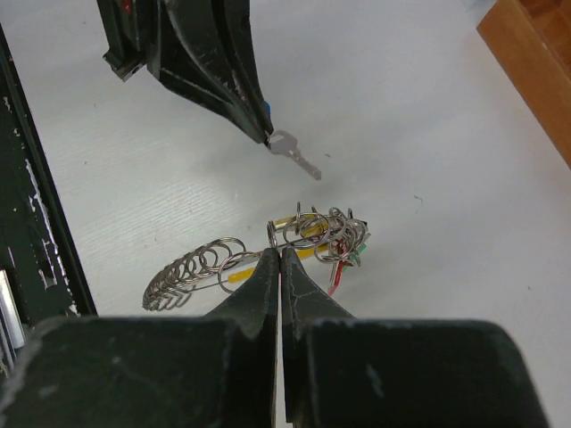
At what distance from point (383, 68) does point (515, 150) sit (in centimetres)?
15.0

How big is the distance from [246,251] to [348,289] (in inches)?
3.74

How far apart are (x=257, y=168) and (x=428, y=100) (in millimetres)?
181

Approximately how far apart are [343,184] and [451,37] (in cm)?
19.4

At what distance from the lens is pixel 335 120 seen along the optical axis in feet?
1.10

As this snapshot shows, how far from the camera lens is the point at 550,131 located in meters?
0.33

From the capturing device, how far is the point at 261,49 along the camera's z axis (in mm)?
346

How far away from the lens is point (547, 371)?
0.30m

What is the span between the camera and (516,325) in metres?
0.30

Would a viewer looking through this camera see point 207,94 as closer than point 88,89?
Yes

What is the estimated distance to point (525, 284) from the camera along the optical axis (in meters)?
0.31

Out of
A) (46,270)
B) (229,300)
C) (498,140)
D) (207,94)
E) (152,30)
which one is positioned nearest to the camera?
(229,300)

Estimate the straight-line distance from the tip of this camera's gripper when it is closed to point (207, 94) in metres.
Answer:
0.13

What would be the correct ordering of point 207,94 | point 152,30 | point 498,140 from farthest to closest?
point 498,140
point 207,94
point 152,30

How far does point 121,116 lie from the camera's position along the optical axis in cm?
33.2

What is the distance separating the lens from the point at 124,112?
0.33m

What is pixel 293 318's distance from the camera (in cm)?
7.6

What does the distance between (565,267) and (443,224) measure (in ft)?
0.38

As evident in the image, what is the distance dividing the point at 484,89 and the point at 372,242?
7.63 inches

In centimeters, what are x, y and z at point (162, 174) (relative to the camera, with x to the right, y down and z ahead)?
(-11.4, -3.8, 32.2)

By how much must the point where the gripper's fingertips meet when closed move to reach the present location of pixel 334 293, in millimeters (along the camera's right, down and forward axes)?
(44, 52, 155)

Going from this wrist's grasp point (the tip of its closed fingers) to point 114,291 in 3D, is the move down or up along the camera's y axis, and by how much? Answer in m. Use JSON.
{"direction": "down", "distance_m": 0.050}

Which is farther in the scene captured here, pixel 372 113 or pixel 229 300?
pixel 372 113

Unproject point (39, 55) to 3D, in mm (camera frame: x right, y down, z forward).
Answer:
(-244, -158, 342)

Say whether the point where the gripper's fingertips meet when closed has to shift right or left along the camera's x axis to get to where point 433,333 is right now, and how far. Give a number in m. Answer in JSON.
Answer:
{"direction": "right", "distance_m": 0.016}

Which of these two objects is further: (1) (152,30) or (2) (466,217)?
(2) (466,217)

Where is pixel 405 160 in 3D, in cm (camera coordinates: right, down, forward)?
(11.4, -5.2, 32.9)
